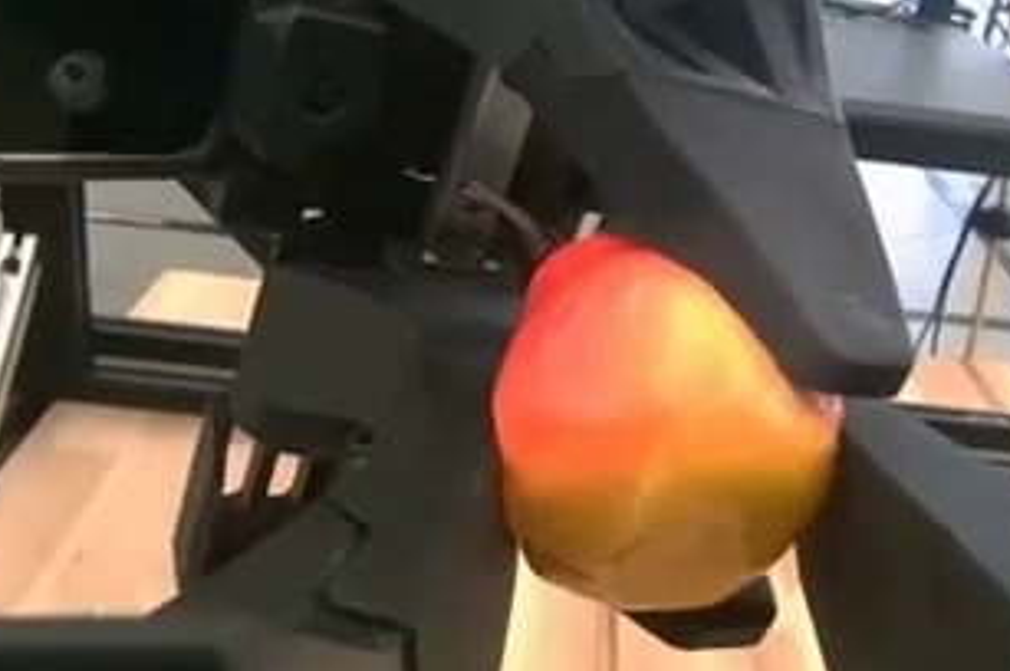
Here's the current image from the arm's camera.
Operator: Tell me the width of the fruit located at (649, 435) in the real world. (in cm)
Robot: 3 centimetres.
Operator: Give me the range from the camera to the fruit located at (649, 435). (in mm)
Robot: 83 millimetres.
